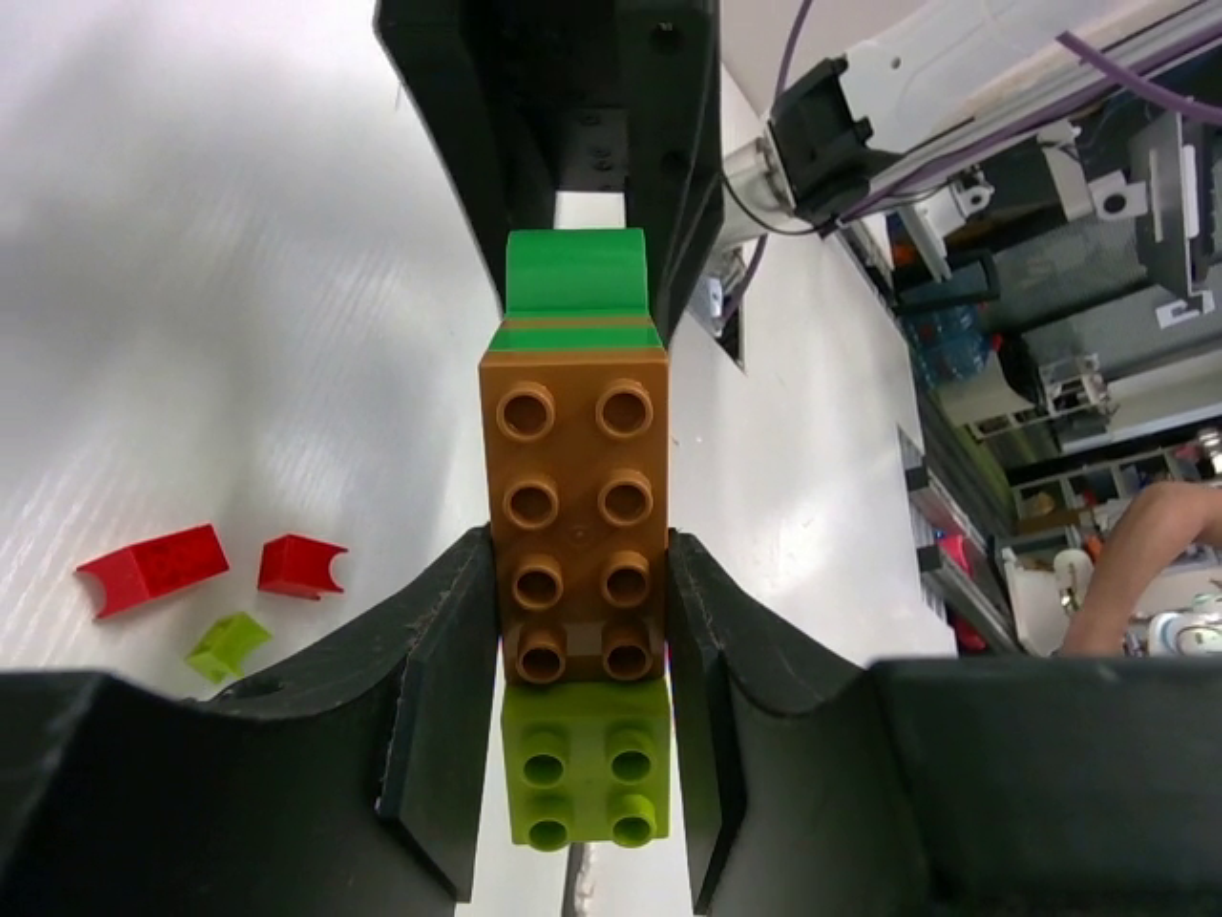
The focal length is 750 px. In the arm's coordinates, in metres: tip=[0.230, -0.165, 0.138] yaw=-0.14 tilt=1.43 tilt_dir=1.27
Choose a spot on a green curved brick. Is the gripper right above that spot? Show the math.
Green curved brick: pixel (562, 272)
Spot straight below the gripper: (252, 664)
Error right in the picture ≈ -0.013 m (as if seen from straight overhead; perspective puts the point's pixel right of the landing spot)
Error up in the picture ≈ 0.060 m
Picture right, in the arm's axes = (cos(yaw), sin(yaw)) = (cos(-0.14), sin(-0.14)) = (0.990, -0.140)
Picture up, in the arm's axes = (-sin(yaw), cos(yaw)) = (0.140, 0.990)
Move = error right × picture right + error up × picture up = -0.013 × (0.990, -0.140) + 0.060 × (0.140, 0.990) = (-0.004, 0.061) m
Goal = tip + move = (0.230, -0.165) + (-0.004, 0.061) = (0.226, -0.104) m
Distance to move = √((-0.004)² + 0.061²) = 0.061 m
Lined up (within 0.02 m)? 0.061 ≥ 0.02, so no
